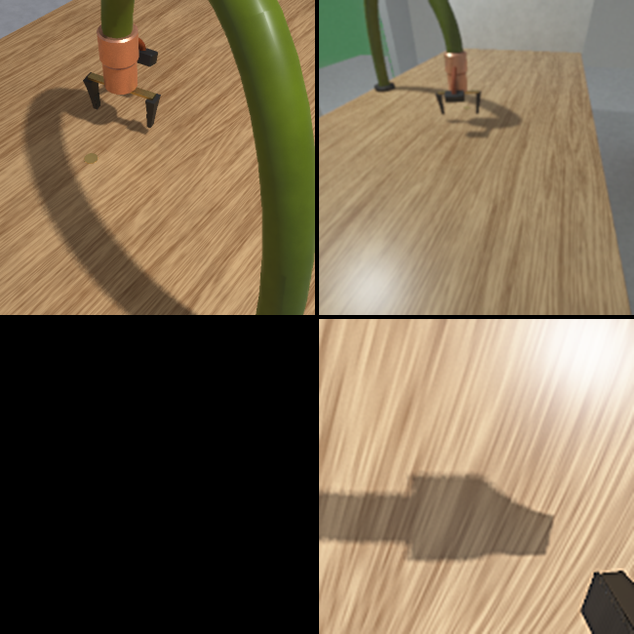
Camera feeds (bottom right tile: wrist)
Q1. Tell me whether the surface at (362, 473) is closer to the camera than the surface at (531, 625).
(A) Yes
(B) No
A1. (A)

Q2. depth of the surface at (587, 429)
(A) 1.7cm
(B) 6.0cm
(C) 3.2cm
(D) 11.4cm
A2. (D)

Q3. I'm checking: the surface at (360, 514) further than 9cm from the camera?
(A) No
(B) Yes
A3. (B)

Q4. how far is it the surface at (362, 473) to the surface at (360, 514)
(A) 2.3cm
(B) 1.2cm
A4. (B)

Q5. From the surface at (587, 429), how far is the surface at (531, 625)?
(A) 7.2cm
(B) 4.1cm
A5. (A)

